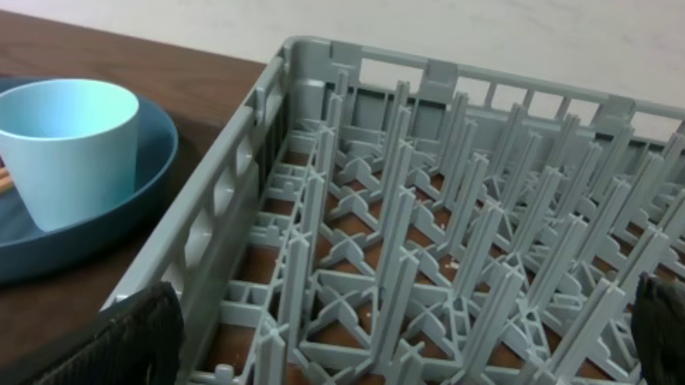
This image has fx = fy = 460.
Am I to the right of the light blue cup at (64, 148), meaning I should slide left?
Yes.
